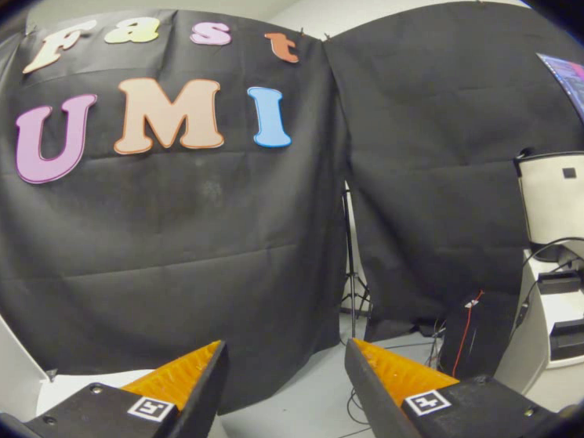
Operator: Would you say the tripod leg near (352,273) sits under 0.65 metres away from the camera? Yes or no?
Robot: no
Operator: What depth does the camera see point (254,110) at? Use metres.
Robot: about 0.798 metres
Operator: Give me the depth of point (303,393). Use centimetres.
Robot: about 55.2 centimetres
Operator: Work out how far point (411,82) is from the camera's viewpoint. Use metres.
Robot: about 0.671 metres
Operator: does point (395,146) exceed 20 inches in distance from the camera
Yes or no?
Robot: yes
